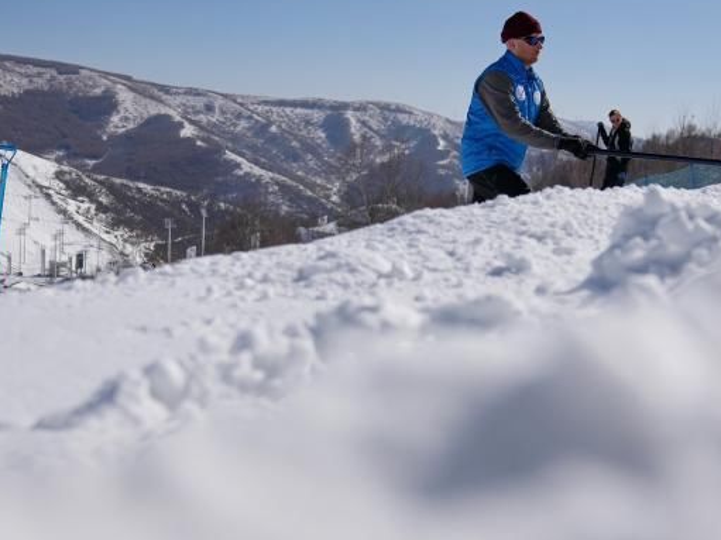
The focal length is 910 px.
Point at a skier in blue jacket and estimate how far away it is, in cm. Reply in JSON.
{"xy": [512, 116], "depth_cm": 426.8}
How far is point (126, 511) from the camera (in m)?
2.351
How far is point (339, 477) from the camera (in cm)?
239.5
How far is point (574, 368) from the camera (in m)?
2.473
